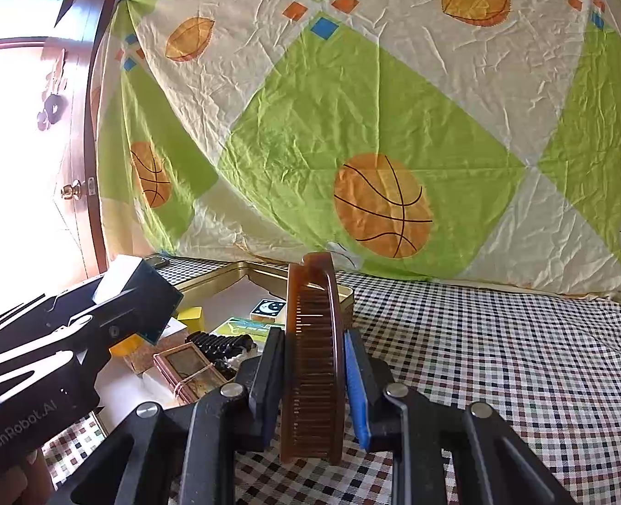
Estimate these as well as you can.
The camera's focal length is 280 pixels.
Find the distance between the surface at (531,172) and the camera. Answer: Approx. 31.4 cm
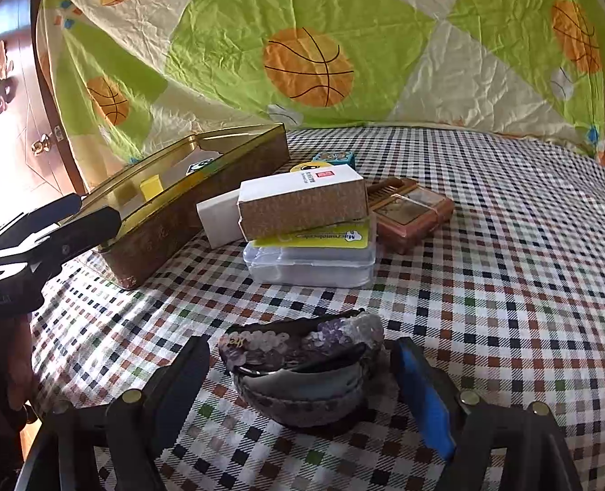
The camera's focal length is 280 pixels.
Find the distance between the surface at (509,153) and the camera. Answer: Approx. 30.5 cm
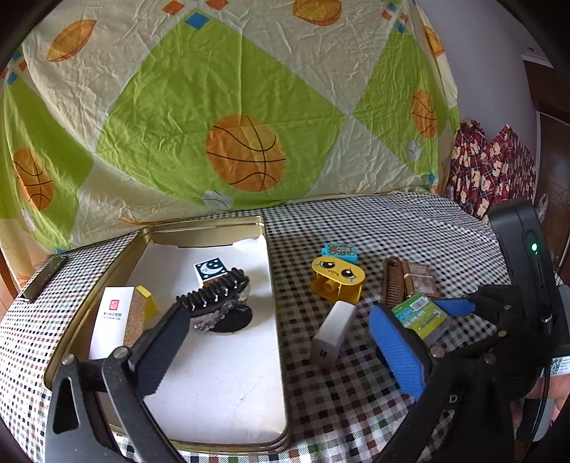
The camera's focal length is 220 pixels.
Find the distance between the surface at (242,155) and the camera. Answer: Approx. 38.6 cm
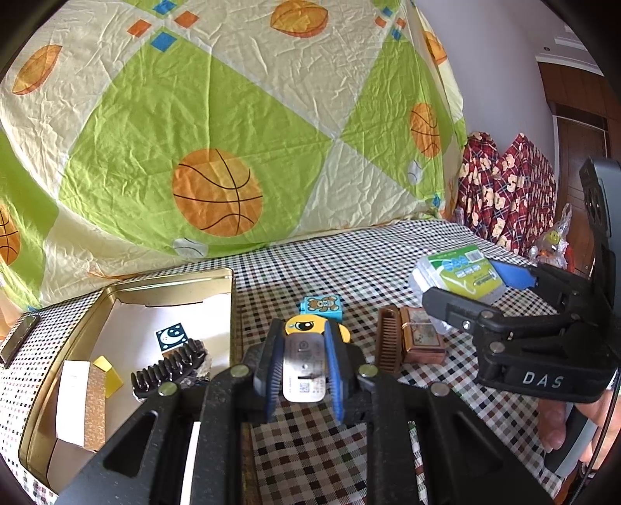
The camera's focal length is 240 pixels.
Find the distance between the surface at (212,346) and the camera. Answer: Approx. 22.2 cm
